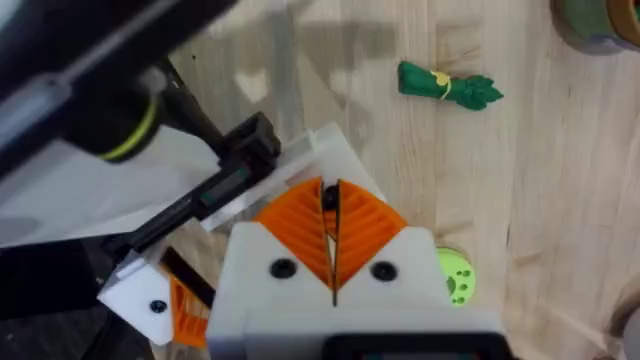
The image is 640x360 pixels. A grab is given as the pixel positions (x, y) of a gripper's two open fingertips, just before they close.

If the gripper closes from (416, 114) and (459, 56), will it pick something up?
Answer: Yes

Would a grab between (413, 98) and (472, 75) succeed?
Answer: No

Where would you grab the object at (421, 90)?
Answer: [[437, 109], [450, 63]]

